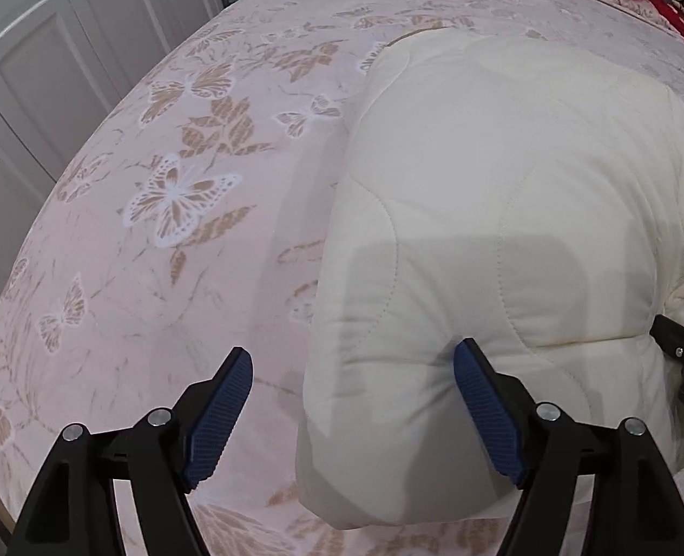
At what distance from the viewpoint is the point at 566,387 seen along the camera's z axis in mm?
103

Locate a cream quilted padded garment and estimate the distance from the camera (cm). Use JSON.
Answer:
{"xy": [507, 243], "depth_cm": 11.3}

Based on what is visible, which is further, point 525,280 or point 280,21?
point 280,21

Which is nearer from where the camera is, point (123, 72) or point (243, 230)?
point (243, 230)

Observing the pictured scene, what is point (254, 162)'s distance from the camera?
27.7cm

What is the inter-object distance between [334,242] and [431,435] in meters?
0.081

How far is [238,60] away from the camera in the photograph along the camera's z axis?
1.257 ft

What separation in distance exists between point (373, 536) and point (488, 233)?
0.540ft

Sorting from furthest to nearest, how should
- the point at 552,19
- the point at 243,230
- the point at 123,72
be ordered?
the point at 123,72, the point at 552,19, the point at 243,230

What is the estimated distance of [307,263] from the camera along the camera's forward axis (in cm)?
22.5

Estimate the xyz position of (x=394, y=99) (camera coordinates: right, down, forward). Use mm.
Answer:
(27, -91, 152)

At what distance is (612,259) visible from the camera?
0.105m

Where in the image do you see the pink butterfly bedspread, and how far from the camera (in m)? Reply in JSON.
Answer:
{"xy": [178, 210], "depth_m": 0.259}

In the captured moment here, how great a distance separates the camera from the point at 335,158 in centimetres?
27.0

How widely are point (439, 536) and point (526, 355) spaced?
11.7 cm

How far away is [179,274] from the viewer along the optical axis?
23.0 cm

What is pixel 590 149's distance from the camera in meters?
0.110

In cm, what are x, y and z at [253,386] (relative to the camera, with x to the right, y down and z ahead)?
(-5.3, 6.5, 18.9)

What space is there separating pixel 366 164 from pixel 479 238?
5.9cm
